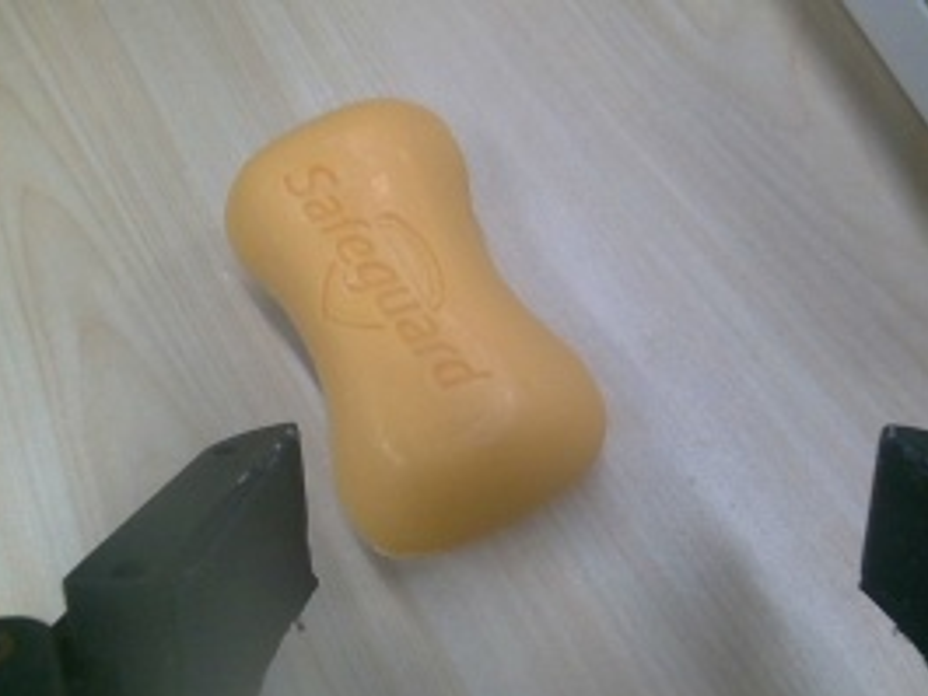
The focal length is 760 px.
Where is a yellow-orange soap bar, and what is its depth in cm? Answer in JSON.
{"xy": [464, 393], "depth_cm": 12.8}
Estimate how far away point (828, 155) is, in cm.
16.8
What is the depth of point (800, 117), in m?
0.17
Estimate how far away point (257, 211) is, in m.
0.15
